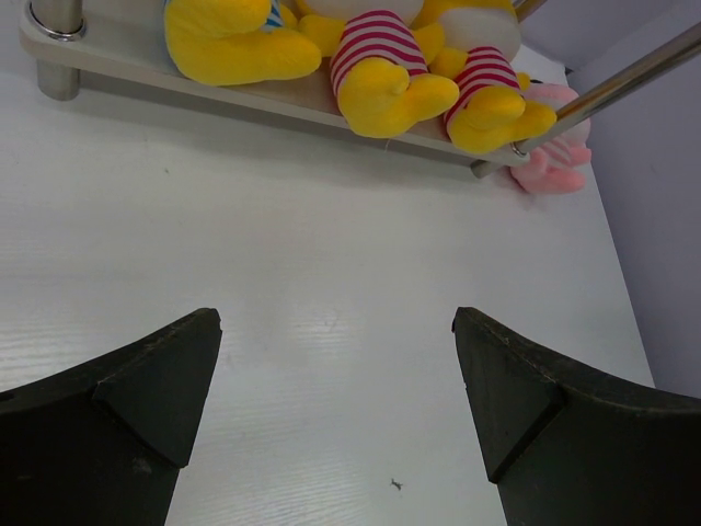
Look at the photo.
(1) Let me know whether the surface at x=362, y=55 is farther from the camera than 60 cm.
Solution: No.
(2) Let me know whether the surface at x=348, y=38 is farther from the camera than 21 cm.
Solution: Yes.
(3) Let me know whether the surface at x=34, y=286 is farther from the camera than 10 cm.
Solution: Yes.
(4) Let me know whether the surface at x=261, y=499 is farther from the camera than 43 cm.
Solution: No.
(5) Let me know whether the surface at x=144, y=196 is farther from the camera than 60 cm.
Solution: No.
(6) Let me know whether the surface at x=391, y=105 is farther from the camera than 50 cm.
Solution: No.
